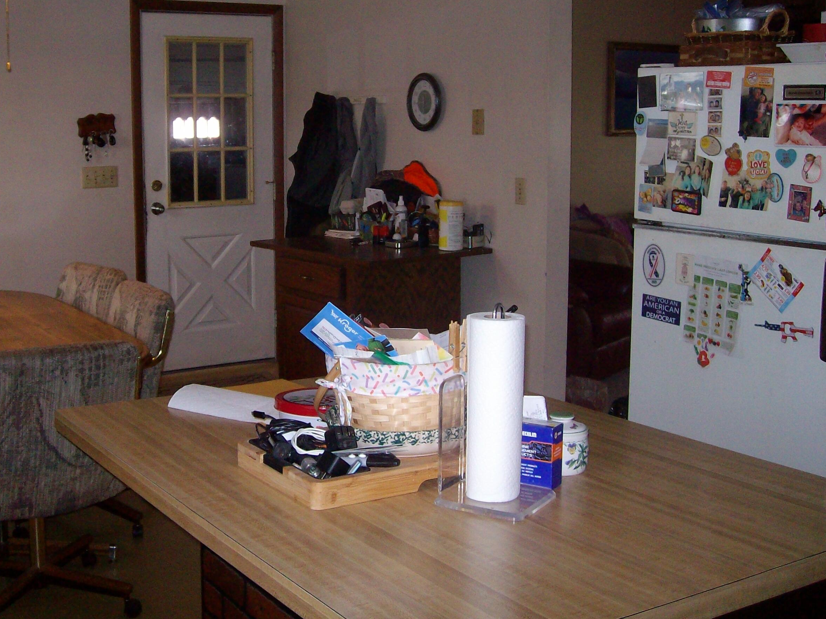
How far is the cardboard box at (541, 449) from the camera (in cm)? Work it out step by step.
Opposite edges: (542, 420), (540, 486)
Real span ≈ 10.5 cm
Span in the image = √((542 − 540)² + (486 − 420)²) = 66 px
Focal length ≈ 1060 px
Distance from the camera = focal length × real span ÷ span in the image = 1060 × 10.5 ÷ 66 = 168.6 cm
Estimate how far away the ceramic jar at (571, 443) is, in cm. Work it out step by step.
Opposite edges: (565, 412), (578, 474)
Real span ≈ 10.4 cm
Span in the image = √((578 − 565)² + (474 − 412)²) = 63 px
Distance from the camera = focal length × real span ÷ span in the image = 1060 × 10.4 ÷ 63 = 175.0 cm
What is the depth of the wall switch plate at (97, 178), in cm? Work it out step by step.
Opposite edges: (81, 177), (118, 176)
Real span ≈ 19.7 cm
Span in the image = √((118 − 81)² + (177 − 176)²) = 37 px
Distance from the camera = focal length × real span ÷ span in the image = 1060 × 19.7 ÷ 37 = 564.4 cm
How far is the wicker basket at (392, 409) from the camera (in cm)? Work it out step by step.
Opposite edges: (352, 411), (438, 412)
Real span ≈ 14.9 cm
Span in the image = √((438 − 352)² + (412 − 411)²) = 86 px
Distance from the camera = focal length × real span ÷ span in the image = 1060 × 14.9 ÷ 86 = 183.7 cm
